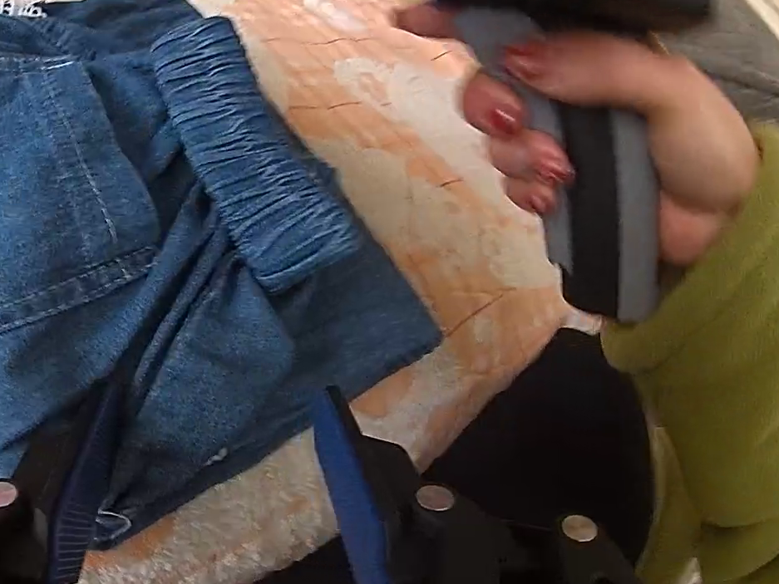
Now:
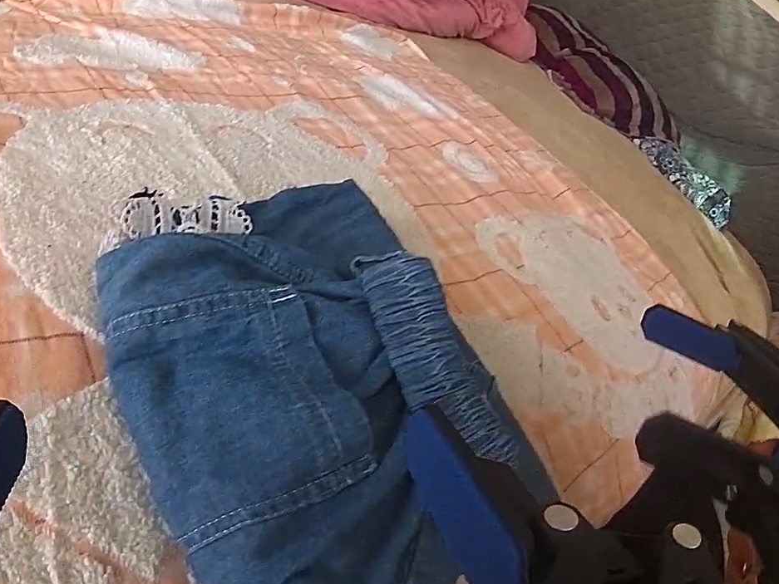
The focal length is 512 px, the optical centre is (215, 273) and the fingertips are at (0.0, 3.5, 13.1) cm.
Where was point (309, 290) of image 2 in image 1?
[97, 61]
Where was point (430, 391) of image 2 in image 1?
[222, 151]
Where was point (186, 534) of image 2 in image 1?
out of view
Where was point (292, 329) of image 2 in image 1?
[66, 79]
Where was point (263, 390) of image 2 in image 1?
[24, 157]
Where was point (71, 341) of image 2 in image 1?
out of view
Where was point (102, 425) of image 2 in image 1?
out of view
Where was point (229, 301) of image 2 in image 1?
out of view
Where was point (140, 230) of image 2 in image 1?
out of view
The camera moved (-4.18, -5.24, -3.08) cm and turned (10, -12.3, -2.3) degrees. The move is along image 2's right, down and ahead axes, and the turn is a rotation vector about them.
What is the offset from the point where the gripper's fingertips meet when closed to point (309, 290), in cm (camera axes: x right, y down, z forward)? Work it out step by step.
Match in image 1: (97, 61)
Lens distortion: too large to triangulate
Depth ~ 22.1 cm
Right of the camera = (x - centre x) * depth / focal length = (309 - 215) * 22.1 / 512 = 4.1 cm
Down from the camera = (y - centre y) * depth / focal length = (290 - 273) * 22.1 / 512 = 0.7 cm
Offset = (right, down, depth) - fingertips = (4.1, 0.7, 22.1) - (0.0, 3.5, 13.1) = (4.1, -2.8, 9.0) cm
Between the fingers? no
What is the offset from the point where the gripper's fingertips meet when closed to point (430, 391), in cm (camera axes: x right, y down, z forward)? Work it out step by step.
Match in image 1: (222, 151)
Lens distortion: too large to triangulate
Depth ~ 18.2 cm
Right of the camera ~ 8.3 cm
Down from the camera ~ 4.6 cm
Offset = (right, down, depth) - fingertips = (8.3, 4.6, 18.2) - (0.0, 3.5, 13.1) = (8.3, 1.1, 5.1) cm
Between the fingers? no
